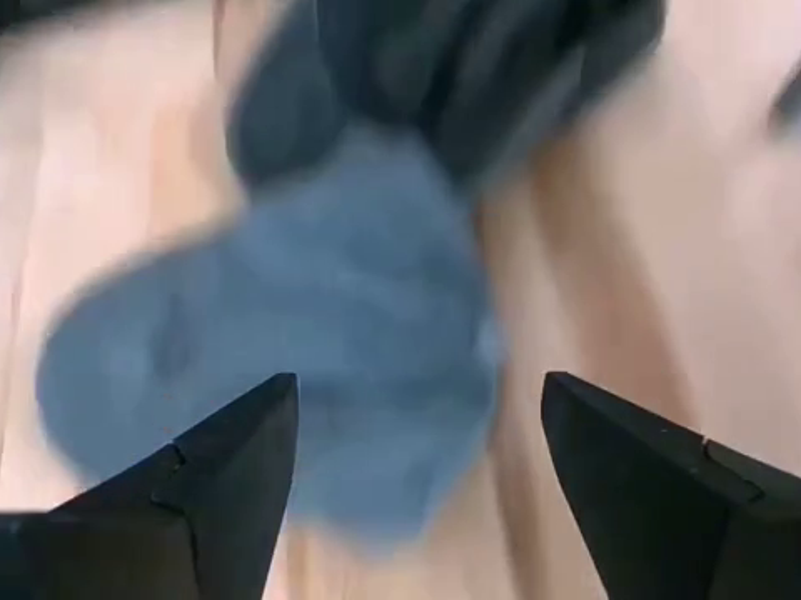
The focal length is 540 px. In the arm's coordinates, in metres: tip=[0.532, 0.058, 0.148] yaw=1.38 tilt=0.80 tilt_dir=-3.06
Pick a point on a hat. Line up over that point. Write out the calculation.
Hat: pixel (284, 317)
Spot straight below the gripper: (491, 468)
Gap right in the image ≈ -0.076 m
Gap up in the image ≈ 0.057 m
Image right, in the arm's axes = (cos(yaw), sin(yaw)) = (cos(1.38), sin(1.38)) = (0.190, 0.982)
Image up, in the arm's axes = (-sin(yaw), cos(yaw)) = (-0.982, 0.190)
Move = gap right × image right + gap up × image up = -0.076 × (0.190, 0.982) + 0.057 × (-0.982, 0.190) = (-0.070, -0.064) m
Goal = tip + move = (0.532, 0.058) + (-0.070, -0.064) = (0.462, -0.006) m
Distance to move = √((-0.070)² + (-0.064)²) = 0.095 m
Lined up before the move (within 0.02 m)? 0.095 ≥ 0.02, so no
